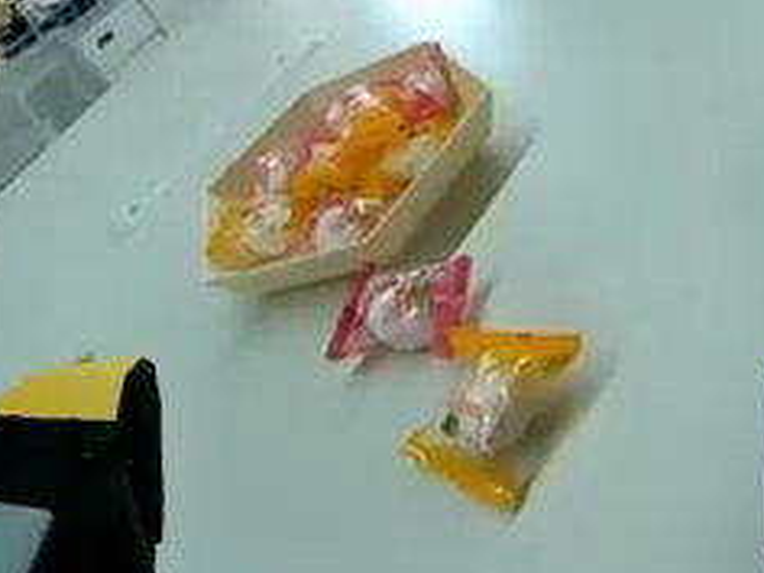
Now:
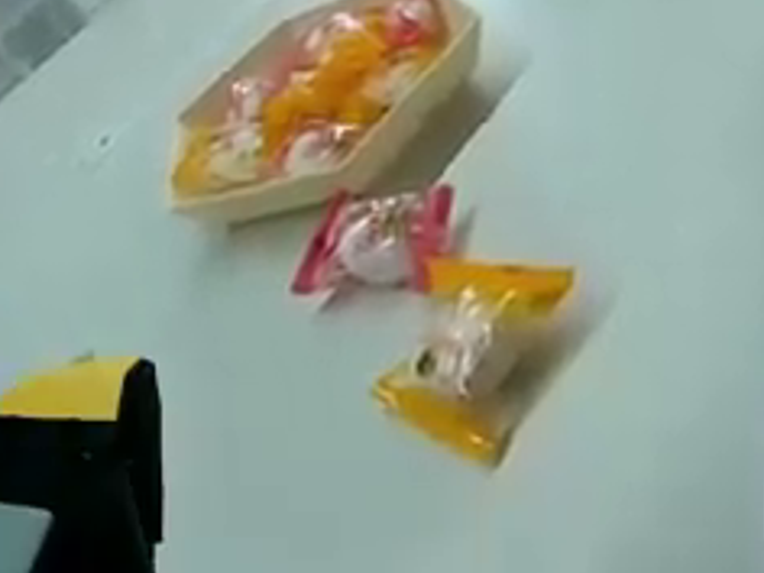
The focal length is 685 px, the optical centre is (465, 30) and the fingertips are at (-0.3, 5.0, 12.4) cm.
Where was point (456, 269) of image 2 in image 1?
[475, 336]
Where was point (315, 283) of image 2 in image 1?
[347, 350]
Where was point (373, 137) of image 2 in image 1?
[395, 211]
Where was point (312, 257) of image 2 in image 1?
[343, 326]
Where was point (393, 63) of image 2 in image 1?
[411, 136]
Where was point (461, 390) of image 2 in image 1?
[483, 447]
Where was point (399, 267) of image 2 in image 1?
[423, 334]
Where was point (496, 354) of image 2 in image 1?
[513, 414]
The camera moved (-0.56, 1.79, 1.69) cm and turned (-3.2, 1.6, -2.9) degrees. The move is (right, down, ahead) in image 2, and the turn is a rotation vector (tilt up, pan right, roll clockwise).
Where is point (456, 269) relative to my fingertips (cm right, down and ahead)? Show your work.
In image 1: (475, 336)
Lens distortion: too large to triangulate
Depth ≈ 22.4 cm
Right of the camera ≈ -0.3 cm
Down from the camera ≈ 8.2 cm
From the fingertips = (right, down, depth) − fingertips = (-0.3, 8.2, 22.4) − (-0.3, 5.0, 12.4) = (0.0, 3.2, 10.0) cm
Would the fingertips close on that exact spot? no
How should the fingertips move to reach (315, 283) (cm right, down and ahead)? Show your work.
In image 1: (347, 350)
Lens distortion: too large to triangulate
Depth ≈ 26.5 cm
Right of the camera ≈ -6.2 cm
Down from the camera ≈ 10.4 cm
From the fingertips = (right, down, depth) − fingertips = (-6.2, 10.4, 26.5) − (-0.3, 5.0, 12.4) = (-5.9, 5.4, 14.1) cm
Would the fingertips close on that exact spot? no
